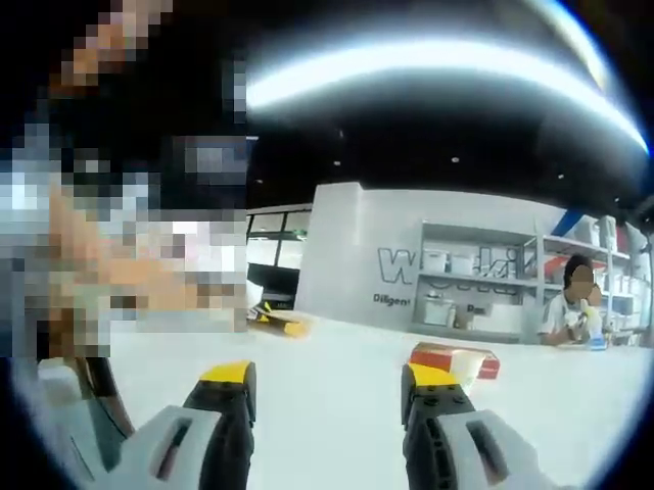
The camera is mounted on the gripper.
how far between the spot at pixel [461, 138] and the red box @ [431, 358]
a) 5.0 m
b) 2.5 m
b
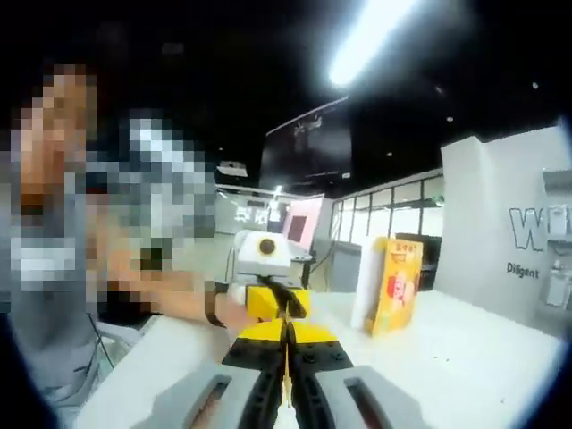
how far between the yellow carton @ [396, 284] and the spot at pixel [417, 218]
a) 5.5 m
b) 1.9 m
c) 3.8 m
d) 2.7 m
c
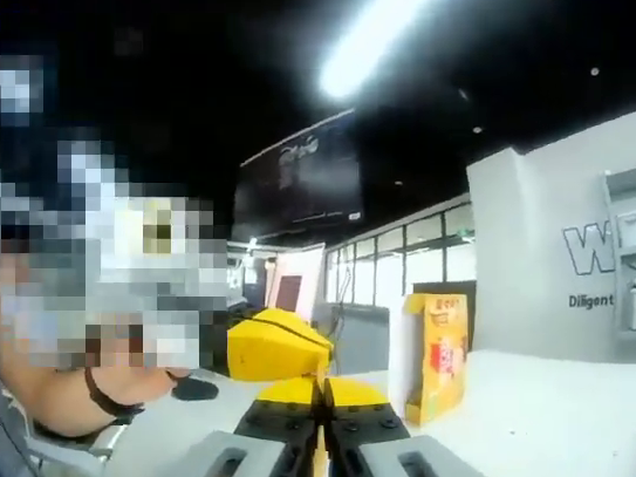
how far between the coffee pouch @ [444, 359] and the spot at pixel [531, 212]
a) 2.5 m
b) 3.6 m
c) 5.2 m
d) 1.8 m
a
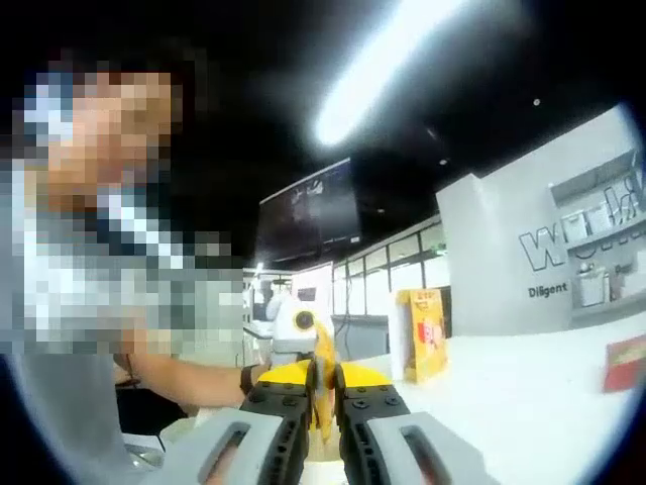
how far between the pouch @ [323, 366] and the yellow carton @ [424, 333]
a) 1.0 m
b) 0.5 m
b
